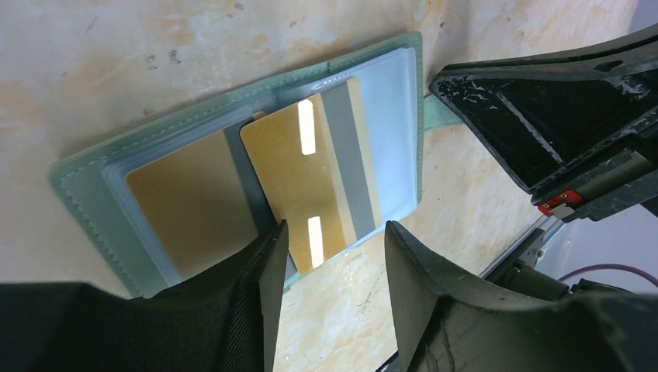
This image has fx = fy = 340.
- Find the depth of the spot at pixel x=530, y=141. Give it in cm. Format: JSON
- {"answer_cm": 17.0}
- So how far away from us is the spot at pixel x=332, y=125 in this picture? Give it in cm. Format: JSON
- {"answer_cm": 14.8}
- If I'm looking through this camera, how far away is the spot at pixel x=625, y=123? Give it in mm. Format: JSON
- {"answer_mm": 136}
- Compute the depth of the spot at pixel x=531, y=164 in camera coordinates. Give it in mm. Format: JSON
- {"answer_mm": 175}
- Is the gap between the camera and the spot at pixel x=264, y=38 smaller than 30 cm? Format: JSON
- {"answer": true}
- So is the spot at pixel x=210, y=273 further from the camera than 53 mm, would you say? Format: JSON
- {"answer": true}
